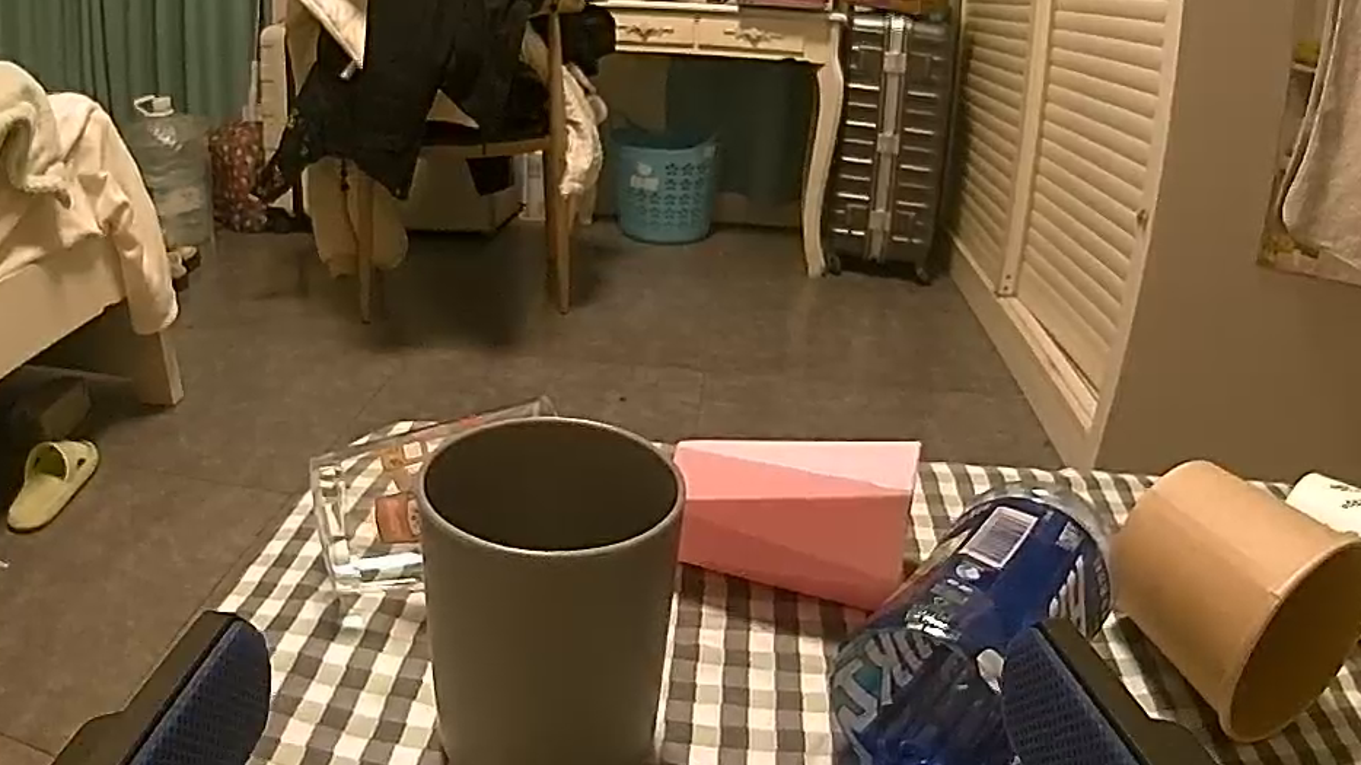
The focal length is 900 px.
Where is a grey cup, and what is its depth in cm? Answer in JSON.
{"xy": [548, 518], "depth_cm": 26.7}
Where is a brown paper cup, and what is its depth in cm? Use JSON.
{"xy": [1236, 583], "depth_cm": 25.0}
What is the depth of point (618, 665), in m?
0.23
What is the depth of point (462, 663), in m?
0.23
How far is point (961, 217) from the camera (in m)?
2.40
